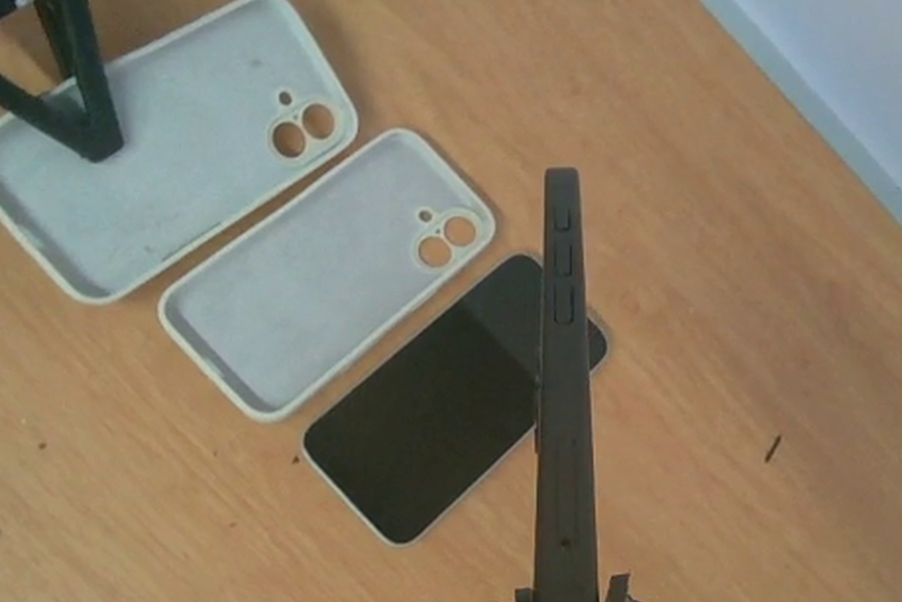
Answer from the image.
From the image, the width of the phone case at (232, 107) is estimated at 8.6 cm.
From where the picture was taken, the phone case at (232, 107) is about 36.5 cm away.
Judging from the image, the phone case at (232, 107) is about 16.3 cm long.
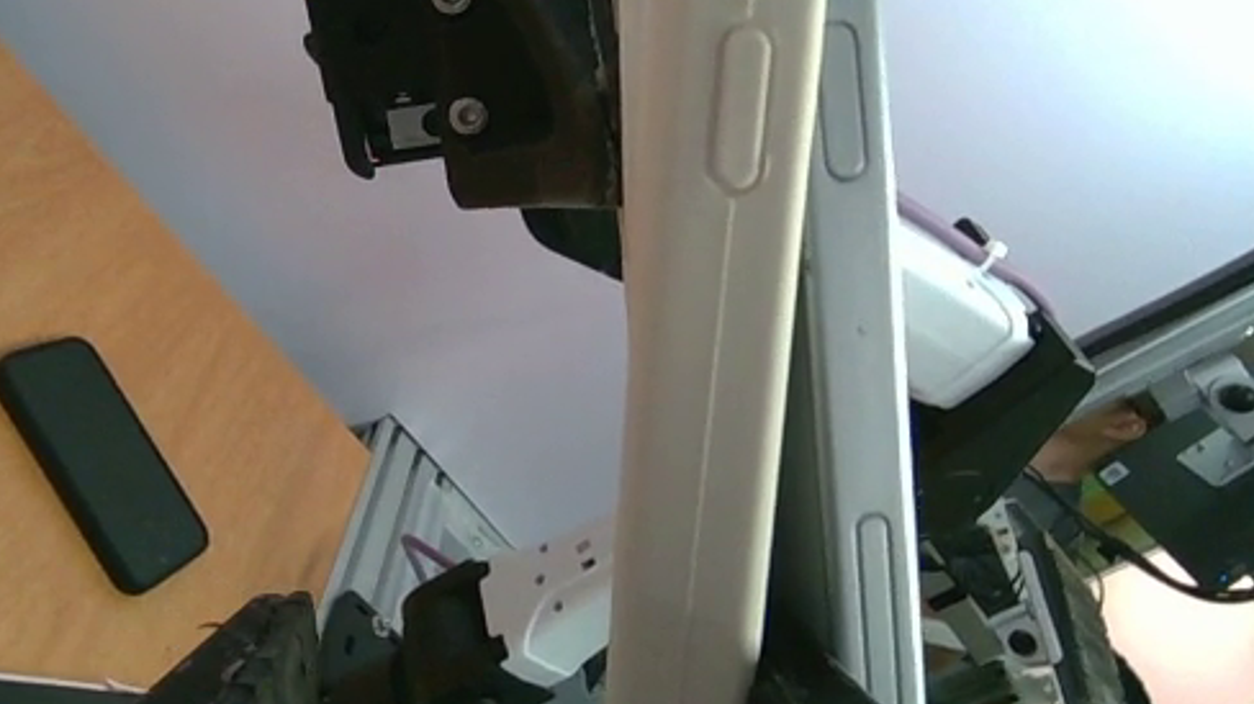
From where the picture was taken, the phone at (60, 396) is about 55.9 cm away.
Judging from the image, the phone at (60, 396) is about 14.8 cm long.
